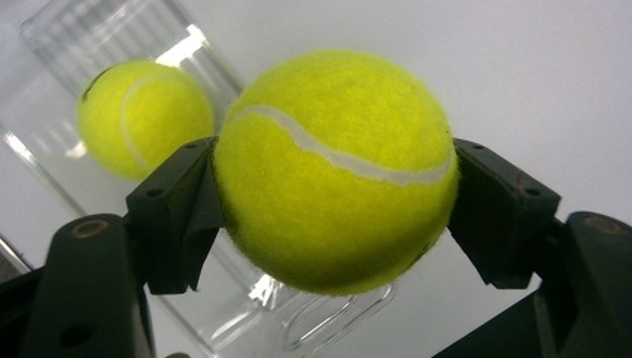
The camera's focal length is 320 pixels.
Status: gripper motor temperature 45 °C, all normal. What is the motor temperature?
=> The gripper motor temperature is 45 °C.
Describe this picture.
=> A black gripper holds a yellow-green tennis ball above a light surface, with another such ball in a clear plastic container behind it.
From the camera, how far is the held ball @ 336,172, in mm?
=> 64 millimeters
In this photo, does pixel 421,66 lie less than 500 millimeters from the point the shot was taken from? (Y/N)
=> Y
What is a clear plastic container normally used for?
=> It is normally used for holding or storing things.
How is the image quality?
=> The image is a little soft and grainy, with bright reflections on the clear plastic.
